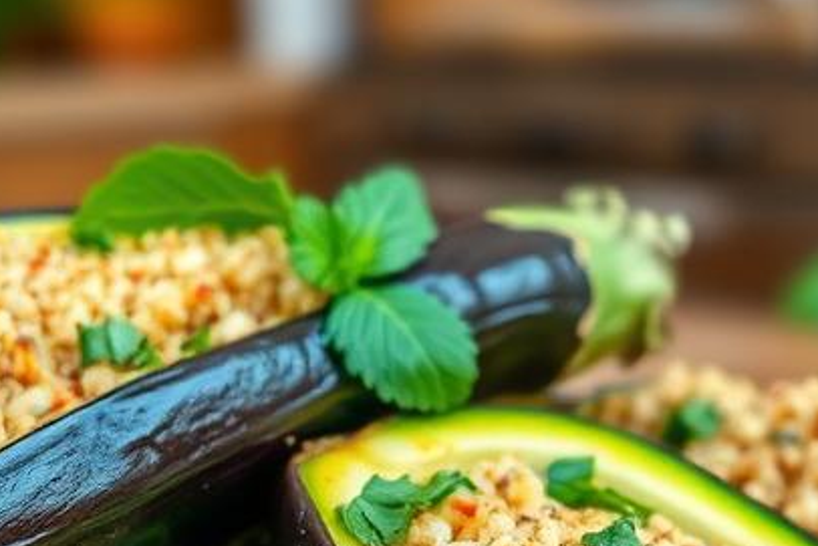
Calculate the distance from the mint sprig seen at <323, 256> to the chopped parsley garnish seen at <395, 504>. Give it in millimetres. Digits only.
50

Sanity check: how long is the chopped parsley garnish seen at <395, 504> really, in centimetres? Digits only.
1.8

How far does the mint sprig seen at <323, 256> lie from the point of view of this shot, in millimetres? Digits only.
467

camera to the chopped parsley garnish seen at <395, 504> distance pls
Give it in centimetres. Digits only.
43.5

